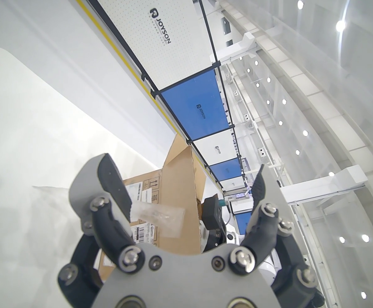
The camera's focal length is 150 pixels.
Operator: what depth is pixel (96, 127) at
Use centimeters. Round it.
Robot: 43 cm
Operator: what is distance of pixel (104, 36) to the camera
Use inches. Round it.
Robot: 67 in
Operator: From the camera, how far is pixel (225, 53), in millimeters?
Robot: 6101 mm
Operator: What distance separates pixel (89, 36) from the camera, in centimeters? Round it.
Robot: 147 cm
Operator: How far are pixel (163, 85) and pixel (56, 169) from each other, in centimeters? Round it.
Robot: 241 cm
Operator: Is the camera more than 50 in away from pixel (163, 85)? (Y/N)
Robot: Y
